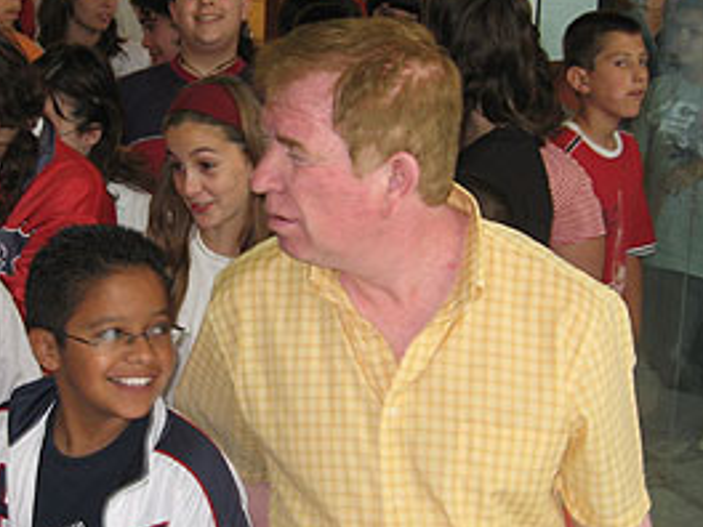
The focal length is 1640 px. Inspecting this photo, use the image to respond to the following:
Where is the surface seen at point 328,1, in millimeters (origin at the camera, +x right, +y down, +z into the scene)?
(-81, -921, 5752)

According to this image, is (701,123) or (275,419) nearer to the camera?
(275,419)

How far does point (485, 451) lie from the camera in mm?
2114

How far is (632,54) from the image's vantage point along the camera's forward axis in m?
4.71

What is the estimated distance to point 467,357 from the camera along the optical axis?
83.1 inches

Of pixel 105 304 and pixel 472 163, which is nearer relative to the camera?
pixel 105 304

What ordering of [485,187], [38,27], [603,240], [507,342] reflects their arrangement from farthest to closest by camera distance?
[38,27] → [603,240] → [485,187] → [507,342]

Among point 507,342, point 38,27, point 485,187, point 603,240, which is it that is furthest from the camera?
point 38,27

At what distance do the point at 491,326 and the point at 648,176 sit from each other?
3.86m

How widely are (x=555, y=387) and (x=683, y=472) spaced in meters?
3.89

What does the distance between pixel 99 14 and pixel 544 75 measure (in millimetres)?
1782

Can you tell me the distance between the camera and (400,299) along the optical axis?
2168 mm

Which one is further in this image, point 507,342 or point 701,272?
point 701,272

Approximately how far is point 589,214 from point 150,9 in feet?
6.05

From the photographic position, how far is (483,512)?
2.14 meters

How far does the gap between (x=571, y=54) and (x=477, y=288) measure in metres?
2.85

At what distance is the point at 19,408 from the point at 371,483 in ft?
1.96

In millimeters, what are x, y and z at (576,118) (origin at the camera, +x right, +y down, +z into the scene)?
(667, -432, 4921)

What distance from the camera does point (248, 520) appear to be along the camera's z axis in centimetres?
235

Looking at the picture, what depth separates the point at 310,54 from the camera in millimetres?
2107

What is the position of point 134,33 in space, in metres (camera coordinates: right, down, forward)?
(-0.84, -0.89, 6.27)

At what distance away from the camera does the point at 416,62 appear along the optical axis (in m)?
2.11

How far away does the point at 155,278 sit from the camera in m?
2.42
